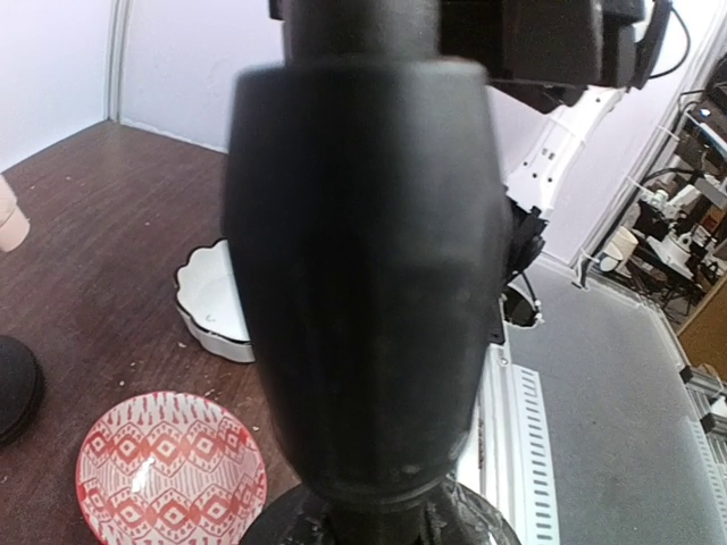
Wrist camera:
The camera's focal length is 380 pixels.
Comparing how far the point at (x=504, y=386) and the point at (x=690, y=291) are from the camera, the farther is the point at (x=690, y=291).
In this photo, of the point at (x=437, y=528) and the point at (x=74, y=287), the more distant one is the point at (x=74, y=287).
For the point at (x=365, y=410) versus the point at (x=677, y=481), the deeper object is the point at (x=677, y=481).
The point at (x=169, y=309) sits 336 mm from the camera.
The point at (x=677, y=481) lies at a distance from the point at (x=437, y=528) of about 524 mm.
